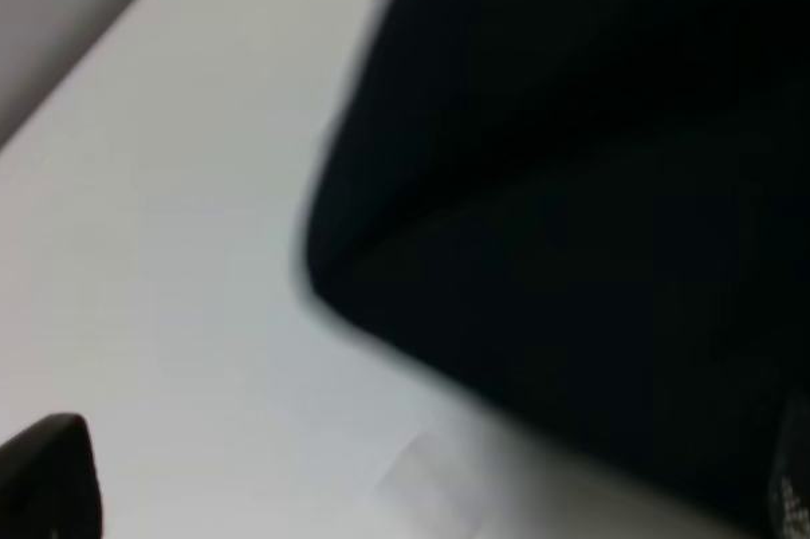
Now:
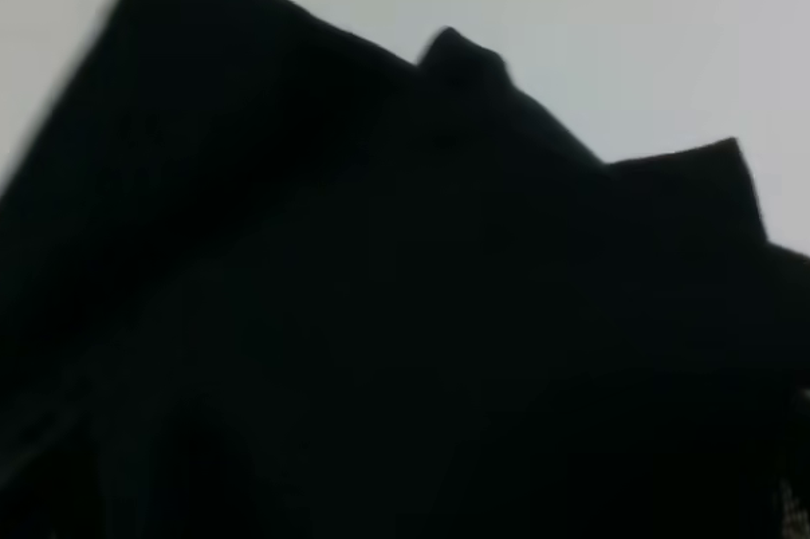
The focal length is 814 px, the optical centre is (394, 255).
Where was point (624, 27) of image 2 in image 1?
out of view
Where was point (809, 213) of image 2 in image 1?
out of view
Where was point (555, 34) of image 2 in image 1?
out of view
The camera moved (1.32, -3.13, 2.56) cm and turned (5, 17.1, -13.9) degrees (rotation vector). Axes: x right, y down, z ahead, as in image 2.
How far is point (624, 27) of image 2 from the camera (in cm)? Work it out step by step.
Same point in image 1: out of view, so can't triangulate
Depth by eye ≈ 29.4 cm
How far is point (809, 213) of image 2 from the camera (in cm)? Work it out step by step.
Same point in image 1: out of view, so can't triangulate
Depth by eye ≈ 26.3 cm
